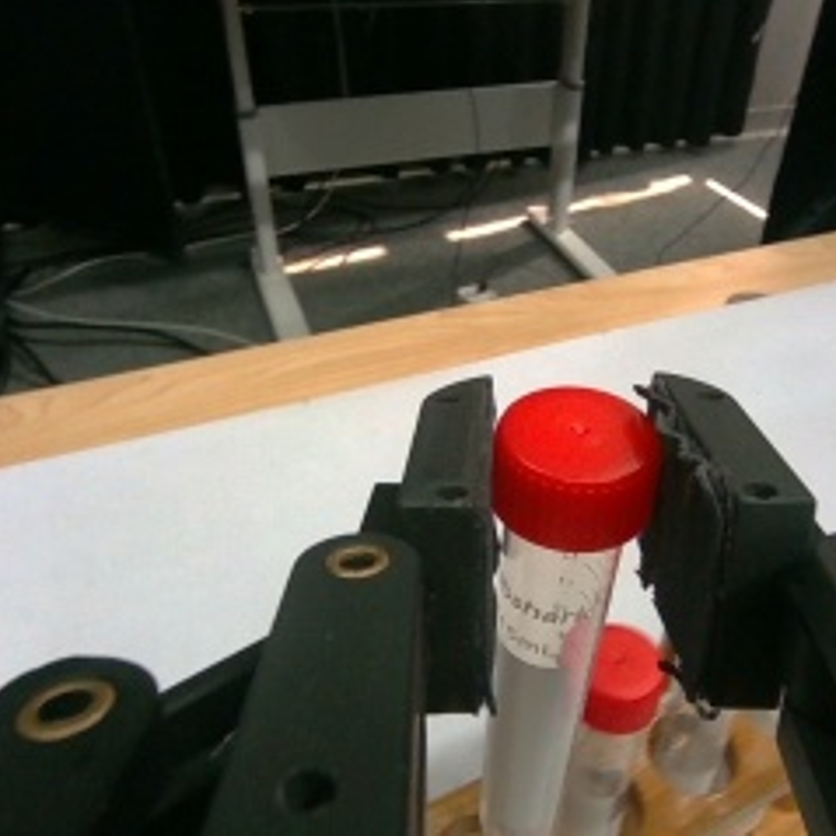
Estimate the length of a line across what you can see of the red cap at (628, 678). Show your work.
Physical size ≈ 2.0 cm
Edge pixels: (615, 731), (639, 636)
Apparent size = sqrt((639 - 615)^2 + (731 - 636)^2) = 98 px
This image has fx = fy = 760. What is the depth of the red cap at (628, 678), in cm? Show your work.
Depth = focal length * physical size / apparent size = 760 * 2.0 / 98 = 15.5 cm
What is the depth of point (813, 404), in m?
0.457
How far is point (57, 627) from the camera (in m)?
0.311
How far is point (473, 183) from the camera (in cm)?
227.4
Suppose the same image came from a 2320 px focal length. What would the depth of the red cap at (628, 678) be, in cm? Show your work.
Depth = focal length * physical size / apparent size = 2320 * 2.0 / 98 = 47.3 cm
